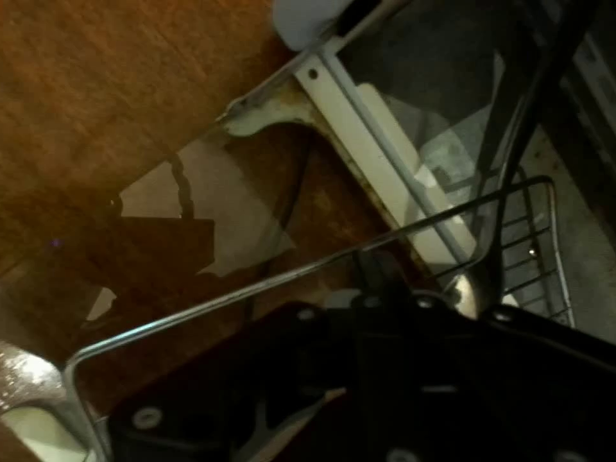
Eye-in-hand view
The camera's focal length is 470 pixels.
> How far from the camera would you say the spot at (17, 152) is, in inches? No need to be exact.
Its depth is about 7 inches.
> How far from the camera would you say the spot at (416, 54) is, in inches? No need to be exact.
Its depth is about 9 inches.
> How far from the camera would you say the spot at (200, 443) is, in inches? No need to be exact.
Its depth is about 3 inches.
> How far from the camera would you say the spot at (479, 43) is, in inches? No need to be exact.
Its depth is about 9 inches.
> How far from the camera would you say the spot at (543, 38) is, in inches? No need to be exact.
Its depth is about 10 inches.
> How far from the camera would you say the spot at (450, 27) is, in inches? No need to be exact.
Its depth is about 9 inches.
